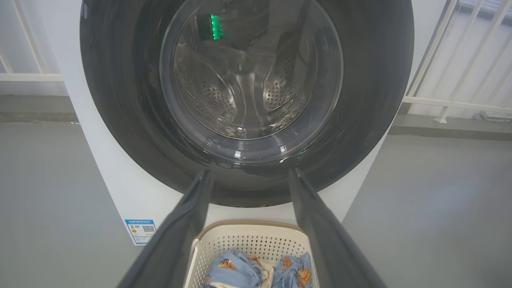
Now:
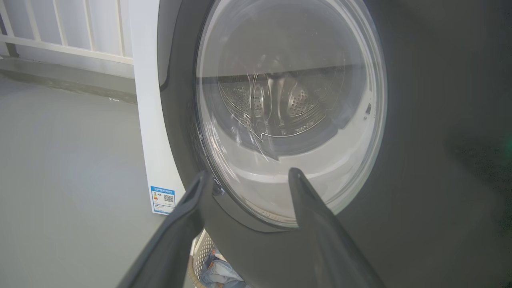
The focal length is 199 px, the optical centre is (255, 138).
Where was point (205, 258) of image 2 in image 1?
[199, 287]
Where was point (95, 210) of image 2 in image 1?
[70, 256]
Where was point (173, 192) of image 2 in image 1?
[151, 221]
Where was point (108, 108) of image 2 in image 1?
[71, 134]
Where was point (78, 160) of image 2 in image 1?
[43, 200]
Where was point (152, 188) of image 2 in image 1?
[127, 221]
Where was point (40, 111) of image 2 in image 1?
out of view
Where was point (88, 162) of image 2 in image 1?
[55, 201]
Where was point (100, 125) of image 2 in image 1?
[64, 154]
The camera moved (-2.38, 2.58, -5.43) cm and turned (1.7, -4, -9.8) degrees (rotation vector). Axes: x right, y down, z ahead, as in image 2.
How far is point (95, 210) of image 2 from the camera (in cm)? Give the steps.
Same point in image 1: (70, 256)
Lens distortion: too large to triangulate
Depth by eye ≈ 57.1 cm
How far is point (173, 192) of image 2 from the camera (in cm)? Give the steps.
Same point in image 1: (151, 221)
Lens distortion: small
Corrected for the turn = (151, 221) rotated by (-1.7, 4, 9.8) degrees = (154, 207)
Disparity in x = 154 - 173 = -19 px
Pixels from centre = 154 - 255 = -101 px
Depth = (focal length * move right - pixels from centre * move ahead) / disparity = (199 * (-2.38) - (-101) * (-5.43)) / (-19) = (-473.62 - 548.43) / (-19) = -1022.05 / (-19) = 53.8 cm
